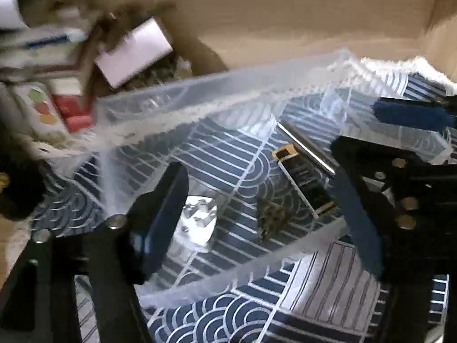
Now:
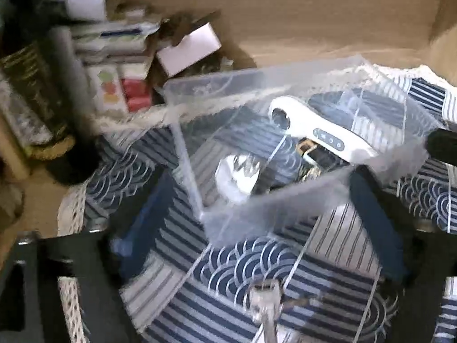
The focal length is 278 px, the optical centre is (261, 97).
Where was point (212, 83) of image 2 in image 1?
[163, 95]
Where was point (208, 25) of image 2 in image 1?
[155, 24]
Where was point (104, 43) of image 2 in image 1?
[26, 59]
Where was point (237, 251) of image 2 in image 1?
[196, 311]
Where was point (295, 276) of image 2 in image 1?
[265, 339]
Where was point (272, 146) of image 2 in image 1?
[239, 169]
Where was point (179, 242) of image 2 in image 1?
hidden
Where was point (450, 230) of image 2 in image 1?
hidden
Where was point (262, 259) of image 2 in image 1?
[226, 320]
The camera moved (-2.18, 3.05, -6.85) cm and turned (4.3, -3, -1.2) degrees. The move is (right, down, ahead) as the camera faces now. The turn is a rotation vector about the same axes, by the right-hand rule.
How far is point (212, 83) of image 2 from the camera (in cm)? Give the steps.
Same point in image 1: (163, 95)
Lens distortion: too large to triangulate
Estimated depth ≈ 29.9 cm
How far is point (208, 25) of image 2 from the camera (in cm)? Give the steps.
Same point in image 1: (155, 24)
Lens distortion: too large to triangulate
Estimated depth ≈ 31.3 cm
